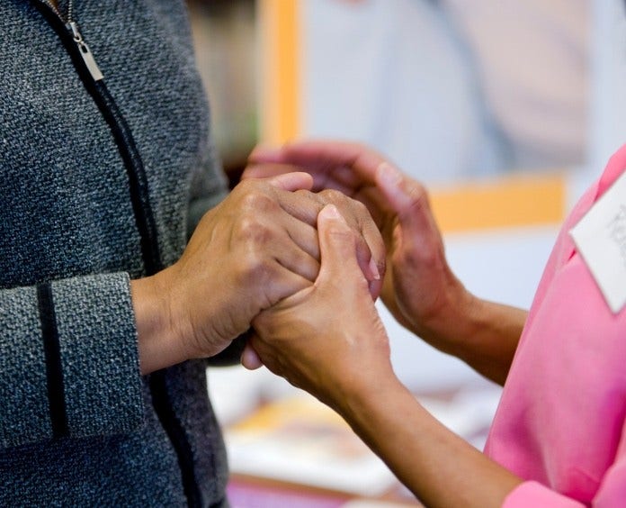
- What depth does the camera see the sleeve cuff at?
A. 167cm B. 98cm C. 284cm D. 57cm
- B.
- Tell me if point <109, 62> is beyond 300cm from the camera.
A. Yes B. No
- B.
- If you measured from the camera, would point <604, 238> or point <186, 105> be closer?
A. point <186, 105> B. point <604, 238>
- B.
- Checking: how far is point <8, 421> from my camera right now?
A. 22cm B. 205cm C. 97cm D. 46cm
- C.
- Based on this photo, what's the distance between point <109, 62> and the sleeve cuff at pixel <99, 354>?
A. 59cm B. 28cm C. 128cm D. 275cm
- B.
